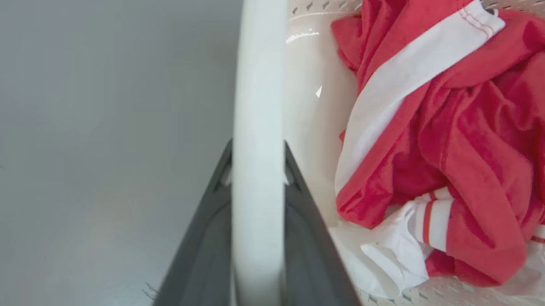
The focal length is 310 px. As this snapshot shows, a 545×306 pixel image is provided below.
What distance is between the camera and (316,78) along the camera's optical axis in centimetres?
20.7

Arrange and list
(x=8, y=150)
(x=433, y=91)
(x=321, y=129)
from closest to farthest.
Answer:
(x=433, y=91)
(x=321, y=129)
(x=8, y=150)

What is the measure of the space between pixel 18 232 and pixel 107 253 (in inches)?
3.43

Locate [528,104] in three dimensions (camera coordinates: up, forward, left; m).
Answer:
(0.025, 0.164, -0.132)

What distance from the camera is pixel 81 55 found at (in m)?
0.294

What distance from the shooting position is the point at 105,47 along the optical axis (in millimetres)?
300

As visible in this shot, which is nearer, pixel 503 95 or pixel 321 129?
pixel 503 95

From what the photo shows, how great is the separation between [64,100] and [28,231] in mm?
135

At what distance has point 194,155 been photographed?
0.322 meters

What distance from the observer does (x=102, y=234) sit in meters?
0.305

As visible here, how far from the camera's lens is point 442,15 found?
0.536ft

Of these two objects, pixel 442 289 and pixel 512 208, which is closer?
pixel 512 208

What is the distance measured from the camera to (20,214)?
28.2cm

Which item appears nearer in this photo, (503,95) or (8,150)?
(503,95)

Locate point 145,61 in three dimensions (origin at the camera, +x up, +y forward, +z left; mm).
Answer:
(98, 312, 136)

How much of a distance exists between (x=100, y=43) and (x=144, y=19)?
0.052 m

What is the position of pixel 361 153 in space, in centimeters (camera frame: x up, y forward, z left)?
(0.0, 17.3, -4.8)

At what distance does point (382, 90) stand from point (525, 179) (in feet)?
0.309

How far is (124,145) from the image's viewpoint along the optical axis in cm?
31.0

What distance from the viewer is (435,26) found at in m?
0.163

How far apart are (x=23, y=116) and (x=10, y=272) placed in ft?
0.507

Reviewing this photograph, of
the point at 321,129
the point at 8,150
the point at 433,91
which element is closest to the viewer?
the point at 433,91

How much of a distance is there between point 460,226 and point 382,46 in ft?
0.347
